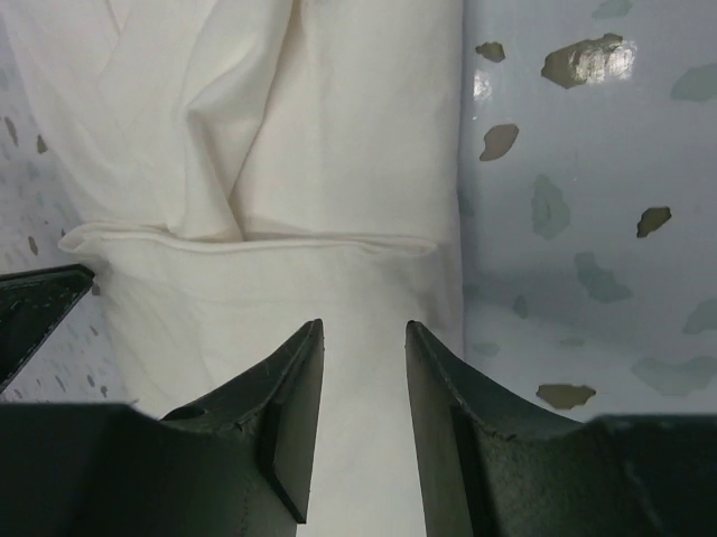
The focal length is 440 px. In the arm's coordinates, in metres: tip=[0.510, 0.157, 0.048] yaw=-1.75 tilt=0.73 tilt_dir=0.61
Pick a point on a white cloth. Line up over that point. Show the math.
White cloth: at (258, 150)
Spot straight below the gripper: (402, 299)
Offset right in the picture ≈ -0.071 m
Offset up in the picture ≈ 0.052 m
Picture right, in the arm's axes = (cos(yaw), sin(yaw)) = (cos(-1.75), sin(-1.75)) = (-0.178, -0.984)
Picture up, in the arm's axes = (-sin(yaw), cos(yaw)) = (0.984, -0.178)
Move = offset right × picture right + offset up × picture up = -0.071 × (-0.178, -0.984) + 0.052 × (0.984, -0.178) = (0.064, 0.061) m
Goal = tip + move = (0.510, 0.157) + (0.064, 0.061) = (0.574, 0.218) m
Distance to move = √(0.064² + 0.061²) = 0.088 m
Lined up before moving (within 0.02 m)? 0.088 ≥ 0.02, so no
